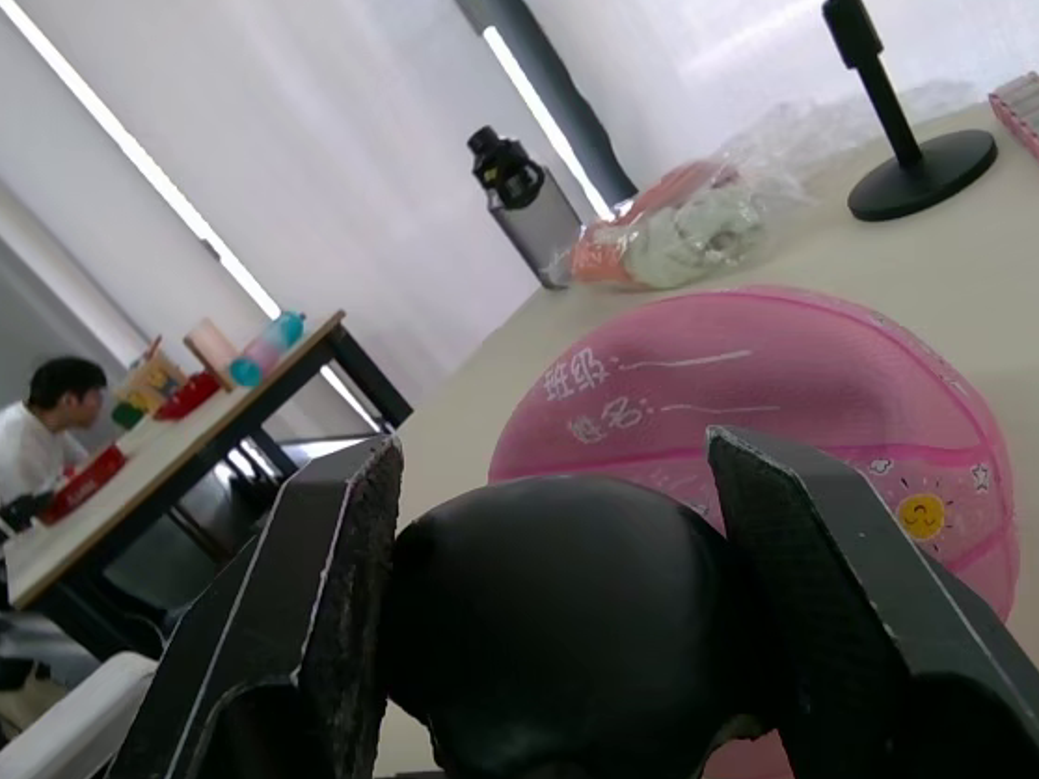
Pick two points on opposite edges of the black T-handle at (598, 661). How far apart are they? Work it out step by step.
Physical span ≈ 3.6 cm
Opposite edges: (419, 721), (751, 611)
Span in pixels = √((751 − 419)² + (721 − 611)²) = 350 px
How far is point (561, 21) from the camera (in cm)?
90.5
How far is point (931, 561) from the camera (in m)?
0.063
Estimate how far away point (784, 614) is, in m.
0.073
